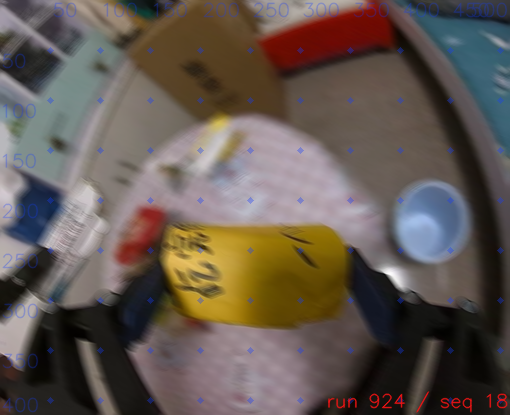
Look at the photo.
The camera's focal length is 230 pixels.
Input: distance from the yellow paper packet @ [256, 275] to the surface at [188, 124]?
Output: 1233 mm
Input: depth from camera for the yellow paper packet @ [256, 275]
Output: 96 mm
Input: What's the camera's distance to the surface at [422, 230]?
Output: 717 mm
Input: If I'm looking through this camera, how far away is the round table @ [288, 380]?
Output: 219 mm
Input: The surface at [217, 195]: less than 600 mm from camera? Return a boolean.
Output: true
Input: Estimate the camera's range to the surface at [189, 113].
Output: 1173 mm
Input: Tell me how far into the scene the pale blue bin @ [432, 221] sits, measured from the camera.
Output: 693 mm
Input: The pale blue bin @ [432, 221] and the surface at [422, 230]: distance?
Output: 53 mm
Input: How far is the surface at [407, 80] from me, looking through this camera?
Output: 924 mm
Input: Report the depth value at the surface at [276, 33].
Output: 1015 mm
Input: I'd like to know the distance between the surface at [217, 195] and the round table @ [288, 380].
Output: 288 mm
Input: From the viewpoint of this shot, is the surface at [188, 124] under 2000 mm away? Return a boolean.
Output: true
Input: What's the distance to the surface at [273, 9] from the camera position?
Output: 944 mm
